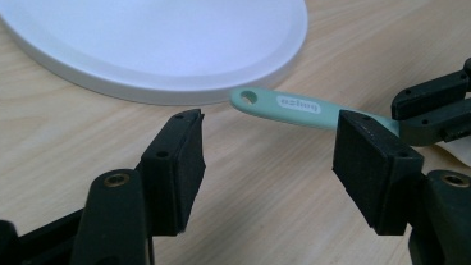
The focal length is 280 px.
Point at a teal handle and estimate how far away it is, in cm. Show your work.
Position in the image: (287, 108)
Edges: (312, 126), (317, 99)
Size in pixels = sqrt((317 - 312)^2 + (126 - 99)^2) = 27 px
Physical size: about 1.3 cm
Depth = focal length * physical size / size in pixels = 280 * 1.3 / 27 = 13.5 cm
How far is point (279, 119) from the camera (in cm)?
13.2
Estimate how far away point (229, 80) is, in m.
0.16
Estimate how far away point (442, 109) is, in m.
0.14
